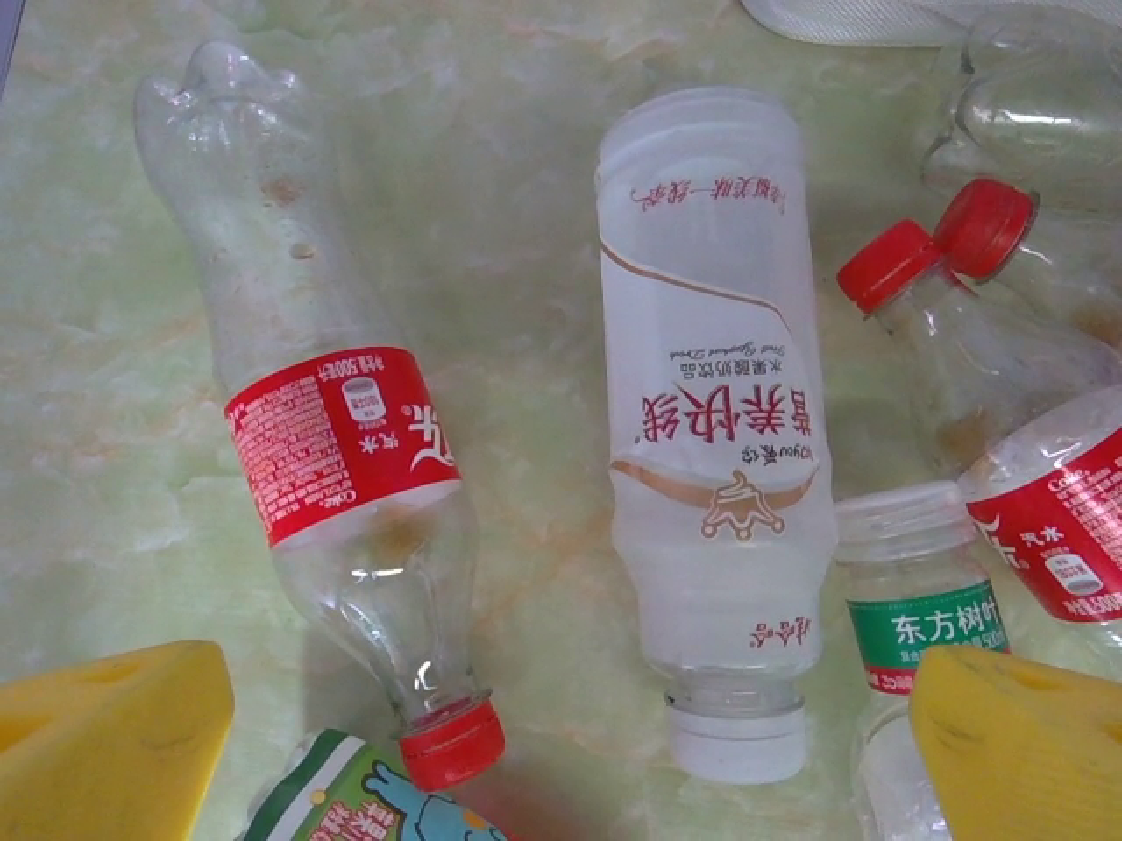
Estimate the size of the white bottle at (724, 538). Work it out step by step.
Actual size ≈ 19.7 cm
Opposite edges: (701, 88), (737, 783)
Apparent size = sqrt((737 - 701)^2 + (783 - 88)^2) = 696 px
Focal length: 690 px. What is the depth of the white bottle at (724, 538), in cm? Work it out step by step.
Depth = focal length * actual size / apparent size = 690 * 19.7 / 696 = 19.5 cm
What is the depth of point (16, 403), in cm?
26.2
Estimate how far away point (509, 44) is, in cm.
27.9
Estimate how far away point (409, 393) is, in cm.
21.2
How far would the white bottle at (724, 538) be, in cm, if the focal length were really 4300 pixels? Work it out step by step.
Depth = focal length * actual size / apparent size = 4300 * 19.7 / 696 = 121.7 cm
